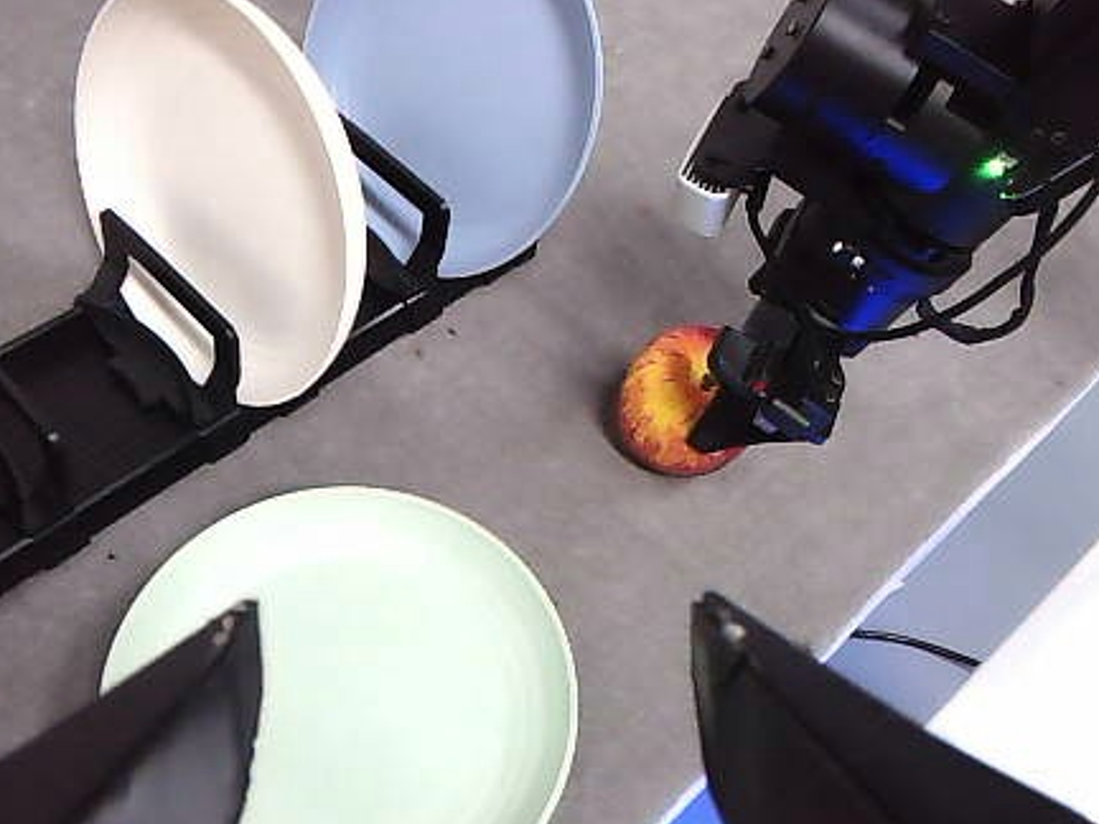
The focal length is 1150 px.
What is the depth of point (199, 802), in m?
0.11
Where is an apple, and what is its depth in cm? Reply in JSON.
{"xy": [667, 390], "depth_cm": 56.3}
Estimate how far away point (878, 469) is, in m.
0.61
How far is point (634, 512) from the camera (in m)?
0.59
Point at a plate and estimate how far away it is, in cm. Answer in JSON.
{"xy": [418, 718], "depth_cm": 50.9}
